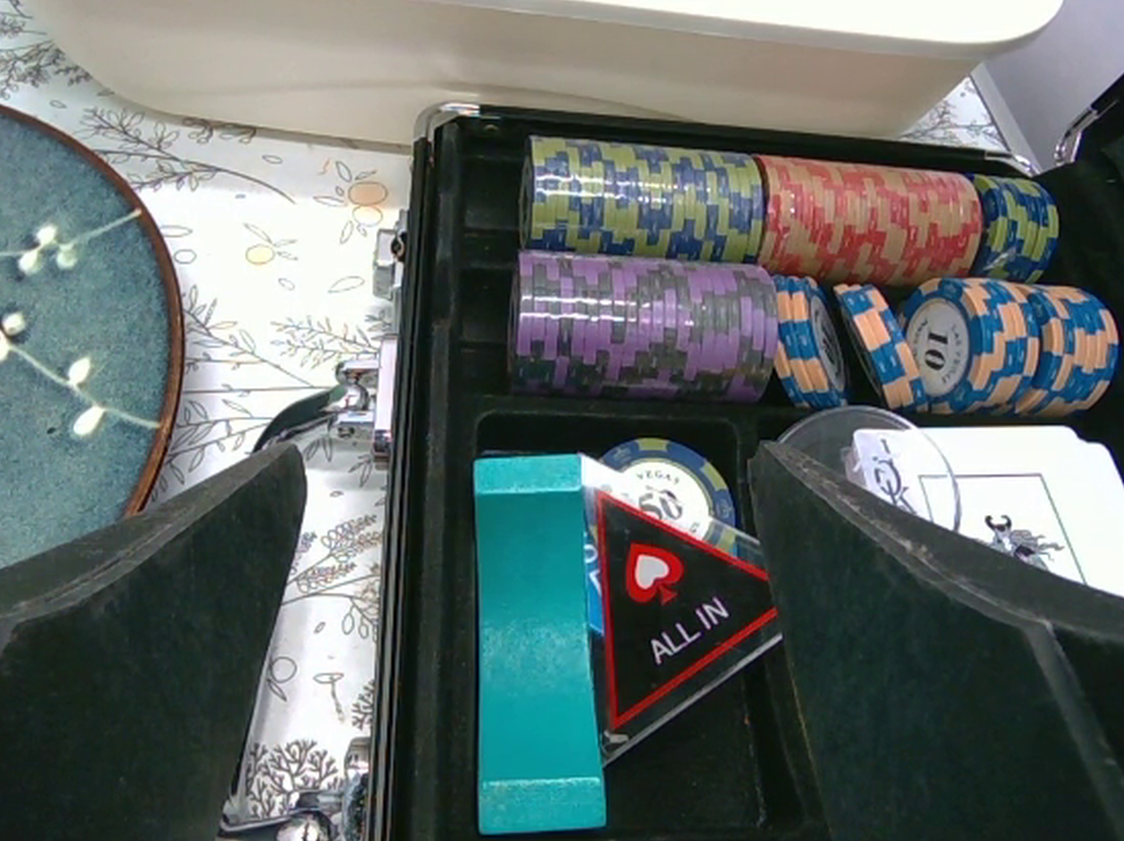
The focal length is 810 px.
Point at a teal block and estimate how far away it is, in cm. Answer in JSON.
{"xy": [539, 749], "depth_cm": 16.0}
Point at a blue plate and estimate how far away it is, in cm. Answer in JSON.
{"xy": [29, 312], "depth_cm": 21.5}
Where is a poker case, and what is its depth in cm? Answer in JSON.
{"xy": [725, 772], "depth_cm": 18.1}
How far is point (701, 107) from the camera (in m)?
0.25
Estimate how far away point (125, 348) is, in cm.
20.3
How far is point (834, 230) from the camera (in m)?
0.23
